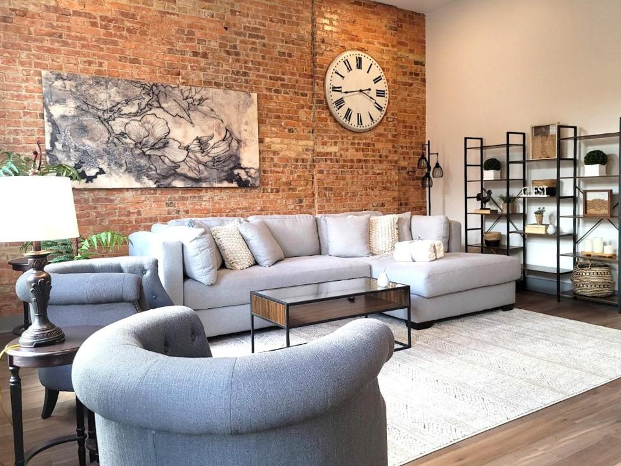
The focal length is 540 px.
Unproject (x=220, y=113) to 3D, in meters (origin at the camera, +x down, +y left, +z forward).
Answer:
(-1.21, 0.91, 5.47)

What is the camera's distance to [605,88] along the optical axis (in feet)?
16.6

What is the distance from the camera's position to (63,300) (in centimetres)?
265

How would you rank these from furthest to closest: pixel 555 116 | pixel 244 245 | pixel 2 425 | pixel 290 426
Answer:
pixel 555 116, pixel 244 245, pixel 2 425, pixel 290 426

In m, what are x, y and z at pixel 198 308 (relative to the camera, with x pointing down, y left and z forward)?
(0.57, 0.85, 4.06)

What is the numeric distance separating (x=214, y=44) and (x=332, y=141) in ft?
5.67

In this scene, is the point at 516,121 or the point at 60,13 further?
the point at 516,121

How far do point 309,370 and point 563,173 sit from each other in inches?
204

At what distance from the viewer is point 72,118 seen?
15.5 feet

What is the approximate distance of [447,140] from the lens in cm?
685

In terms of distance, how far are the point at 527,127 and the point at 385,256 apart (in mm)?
2251

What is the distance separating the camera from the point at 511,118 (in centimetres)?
600

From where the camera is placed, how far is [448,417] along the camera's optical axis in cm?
263

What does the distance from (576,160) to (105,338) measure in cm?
515

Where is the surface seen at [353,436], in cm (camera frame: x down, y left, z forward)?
(49, -10, 128)

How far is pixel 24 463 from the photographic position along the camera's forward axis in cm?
211

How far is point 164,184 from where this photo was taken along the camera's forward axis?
5.19 metres

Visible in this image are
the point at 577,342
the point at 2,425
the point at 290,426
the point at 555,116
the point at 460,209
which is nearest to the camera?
the point at 290,426

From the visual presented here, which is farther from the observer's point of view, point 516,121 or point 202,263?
point 516,121

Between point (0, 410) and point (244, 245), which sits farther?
point (244, 245)

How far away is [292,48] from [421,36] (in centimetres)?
205

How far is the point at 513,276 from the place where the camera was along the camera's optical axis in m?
4.85

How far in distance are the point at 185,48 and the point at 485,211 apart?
11.9 ft
